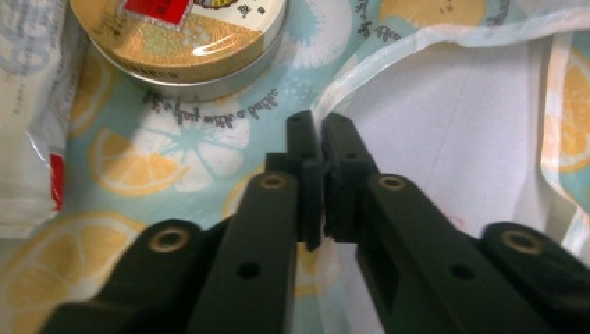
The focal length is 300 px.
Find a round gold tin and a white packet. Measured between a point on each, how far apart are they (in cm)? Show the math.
Round gold tin: pixel (182, 42), depth ~ 9.2 cm
White packet: pixel (27, 131), depth ~ 8.8 cm
Difference in the image plane ~ 5.2 cm
Depth difference = 9.2 - 8.8 = 0.4 cm
Total distance = sqrt(difference in the image plane**2 + depth difference**2) = sqrt(5.2**2 + 0.4**2) = 5.2 cm
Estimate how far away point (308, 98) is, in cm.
11.6
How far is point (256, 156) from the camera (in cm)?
10.8
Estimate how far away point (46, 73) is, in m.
0.093
